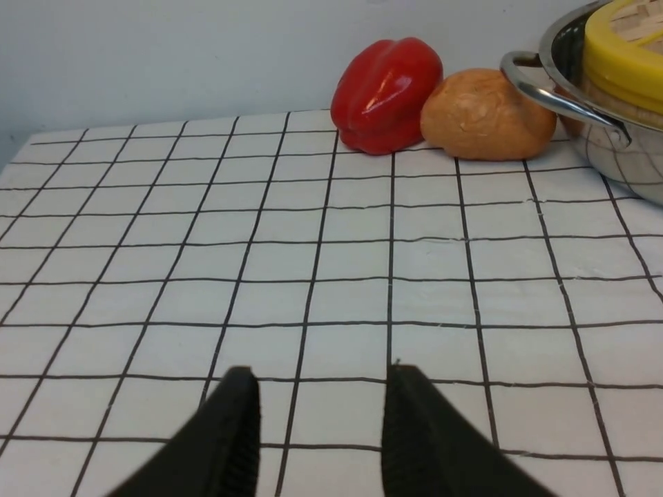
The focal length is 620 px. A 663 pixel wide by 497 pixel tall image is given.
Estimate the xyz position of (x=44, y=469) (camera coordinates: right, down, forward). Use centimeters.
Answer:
(-13.1, 10.1, 28.0)

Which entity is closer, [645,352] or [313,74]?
[645,352]

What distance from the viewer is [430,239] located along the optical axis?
38.7cm

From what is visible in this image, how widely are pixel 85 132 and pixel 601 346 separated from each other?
17.47 inches

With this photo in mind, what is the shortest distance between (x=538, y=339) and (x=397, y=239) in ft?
0.358

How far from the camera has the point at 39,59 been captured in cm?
51.3

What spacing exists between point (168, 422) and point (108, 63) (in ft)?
1.120

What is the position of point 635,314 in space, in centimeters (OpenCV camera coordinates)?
(15.4, 3.4, 32.5)

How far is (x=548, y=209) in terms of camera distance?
401mm

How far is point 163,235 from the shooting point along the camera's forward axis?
416mm

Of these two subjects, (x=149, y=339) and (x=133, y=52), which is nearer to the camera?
(x=149, y=339)

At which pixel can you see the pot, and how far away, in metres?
[657, 166], 0.363 metres

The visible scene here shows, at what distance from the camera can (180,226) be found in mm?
421

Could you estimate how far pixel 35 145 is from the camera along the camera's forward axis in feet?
1.744

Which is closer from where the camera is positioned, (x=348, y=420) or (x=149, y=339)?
(x=348, y=420)

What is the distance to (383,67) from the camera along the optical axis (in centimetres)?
44.5

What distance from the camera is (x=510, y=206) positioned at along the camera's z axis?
40.7 cm

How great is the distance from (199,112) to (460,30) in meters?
0.228
